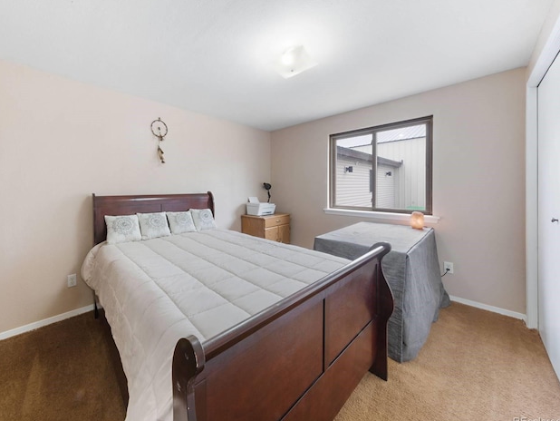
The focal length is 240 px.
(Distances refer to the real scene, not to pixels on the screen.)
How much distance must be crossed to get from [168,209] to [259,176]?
1769mm

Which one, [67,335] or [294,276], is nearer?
[294,276]

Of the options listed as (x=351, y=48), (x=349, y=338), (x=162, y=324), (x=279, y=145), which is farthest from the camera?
(x=279, y=145)

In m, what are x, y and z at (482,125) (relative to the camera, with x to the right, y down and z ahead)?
(2.00, -0.84, 2.32)

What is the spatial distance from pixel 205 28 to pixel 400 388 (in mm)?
2692

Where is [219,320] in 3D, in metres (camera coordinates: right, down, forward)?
(-0.24, 0.44, 0.96)

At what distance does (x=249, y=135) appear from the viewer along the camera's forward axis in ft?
13.5

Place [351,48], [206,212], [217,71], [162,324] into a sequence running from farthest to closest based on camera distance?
[206,212] → [217,71] → [351,48] → [162,324]

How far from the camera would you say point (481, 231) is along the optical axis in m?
2.36

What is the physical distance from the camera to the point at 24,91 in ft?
6.96

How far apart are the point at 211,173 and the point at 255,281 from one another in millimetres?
2577

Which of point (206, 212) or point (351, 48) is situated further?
point (206, 212)

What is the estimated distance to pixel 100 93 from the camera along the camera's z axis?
99.4 inches

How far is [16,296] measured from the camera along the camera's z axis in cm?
213

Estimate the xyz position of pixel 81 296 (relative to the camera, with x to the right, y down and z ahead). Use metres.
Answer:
(-2.05, 0.88, 2.46)

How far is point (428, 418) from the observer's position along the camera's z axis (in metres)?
1.28

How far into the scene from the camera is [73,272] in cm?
242

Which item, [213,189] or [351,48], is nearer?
[351,48]

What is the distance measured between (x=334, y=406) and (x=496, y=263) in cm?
218

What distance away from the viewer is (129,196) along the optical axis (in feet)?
8.88

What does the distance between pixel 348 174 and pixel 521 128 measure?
6.25 ft

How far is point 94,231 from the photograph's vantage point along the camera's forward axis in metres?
2.46

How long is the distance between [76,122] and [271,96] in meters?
2.03
